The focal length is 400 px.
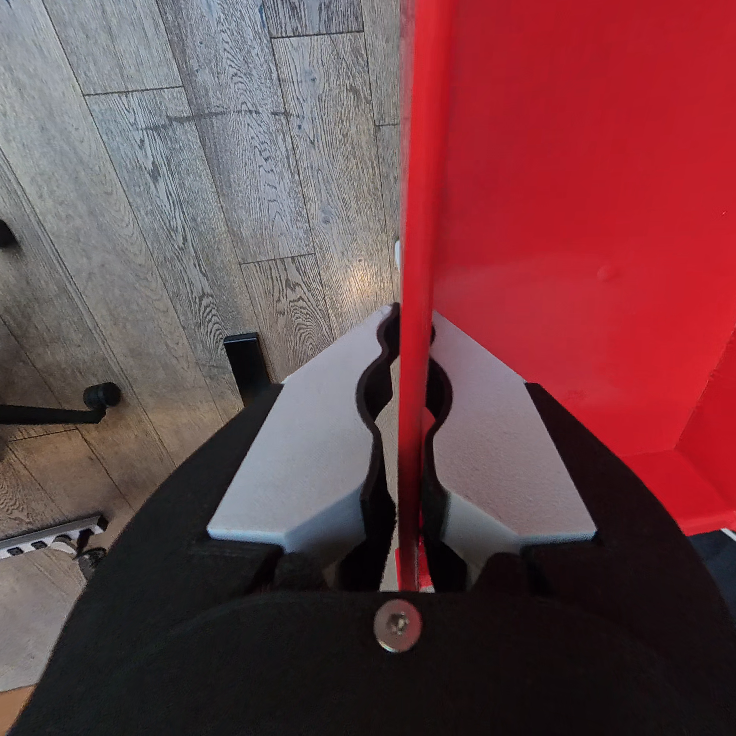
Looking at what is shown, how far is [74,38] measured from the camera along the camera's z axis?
2.252 feet

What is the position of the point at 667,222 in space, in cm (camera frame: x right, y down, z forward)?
(13.3, -6.5, 16.0)

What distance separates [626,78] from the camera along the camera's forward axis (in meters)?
0.131

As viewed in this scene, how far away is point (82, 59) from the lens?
27.62 inches

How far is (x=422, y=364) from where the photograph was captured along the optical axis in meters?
0.088

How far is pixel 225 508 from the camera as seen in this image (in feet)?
0.240

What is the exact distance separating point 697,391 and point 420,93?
0.249 meters

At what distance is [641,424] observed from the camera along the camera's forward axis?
22.6cm

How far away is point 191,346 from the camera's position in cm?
101.6

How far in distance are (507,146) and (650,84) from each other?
56 millimetres

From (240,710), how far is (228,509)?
30 mm

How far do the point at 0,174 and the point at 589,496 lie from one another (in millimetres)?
1067

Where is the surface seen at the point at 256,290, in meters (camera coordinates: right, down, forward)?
(-0.246, -0.182, 0.952)

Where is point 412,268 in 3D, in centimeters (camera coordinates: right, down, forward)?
(1.0, -2.0, 7.9)

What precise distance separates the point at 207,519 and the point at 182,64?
35.32 inches

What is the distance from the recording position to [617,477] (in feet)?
0.229

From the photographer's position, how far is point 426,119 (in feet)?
0.212
